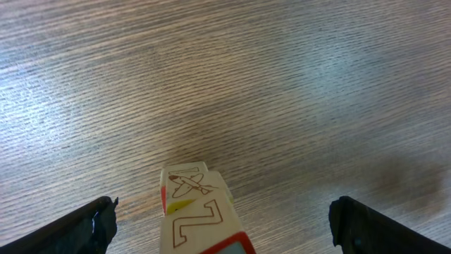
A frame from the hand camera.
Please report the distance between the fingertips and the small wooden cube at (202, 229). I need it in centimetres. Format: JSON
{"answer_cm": 1.8}
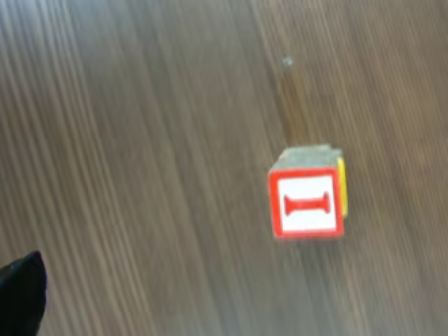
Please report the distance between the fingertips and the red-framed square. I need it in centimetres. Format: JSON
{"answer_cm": 9.1}
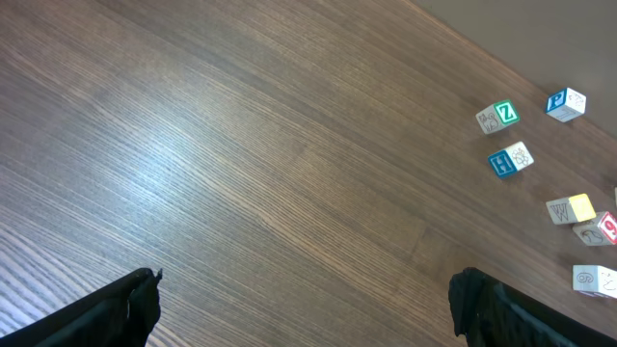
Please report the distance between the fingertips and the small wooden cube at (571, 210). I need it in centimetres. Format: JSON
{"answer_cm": 41.6}
